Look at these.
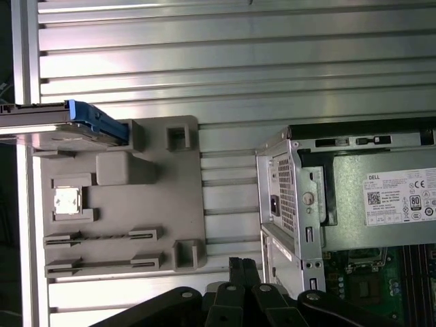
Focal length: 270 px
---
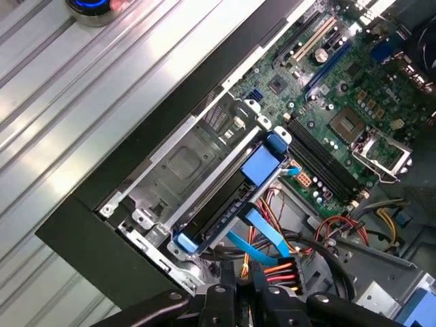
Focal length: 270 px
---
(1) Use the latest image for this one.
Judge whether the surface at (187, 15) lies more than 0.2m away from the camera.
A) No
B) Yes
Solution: B)
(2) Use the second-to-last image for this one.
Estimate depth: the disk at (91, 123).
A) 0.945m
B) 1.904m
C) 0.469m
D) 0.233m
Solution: D)
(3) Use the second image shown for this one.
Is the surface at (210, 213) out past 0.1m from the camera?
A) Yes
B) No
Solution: A)
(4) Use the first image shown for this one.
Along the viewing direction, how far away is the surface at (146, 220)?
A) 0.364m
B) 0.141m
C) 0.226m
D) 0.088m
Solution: A)
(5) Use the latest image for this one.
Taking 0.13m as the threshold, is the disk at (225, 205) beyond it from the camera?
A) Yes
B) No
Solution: A)
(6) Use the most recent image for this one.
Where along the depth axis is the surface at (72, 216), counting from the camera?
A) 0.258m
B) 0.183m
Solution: B)
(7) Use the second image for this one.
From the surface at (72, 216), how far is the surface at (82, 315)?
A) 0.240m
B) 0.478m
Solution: A)
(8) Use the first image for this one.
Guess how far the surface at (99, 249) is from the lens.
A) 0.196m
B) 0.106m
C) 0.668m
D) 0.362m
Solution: D)
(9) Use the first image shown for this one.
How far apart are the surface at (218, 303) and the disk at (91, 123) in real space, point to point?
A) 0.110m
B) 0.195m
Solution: B)
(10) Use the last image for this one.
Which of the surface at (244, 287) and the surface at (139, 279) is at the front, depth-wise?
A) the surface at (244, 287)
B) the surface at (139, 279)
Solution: A)
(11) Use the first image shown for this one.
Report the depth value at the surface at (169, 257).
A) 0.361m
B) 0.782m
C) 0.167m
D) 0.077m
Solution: A)
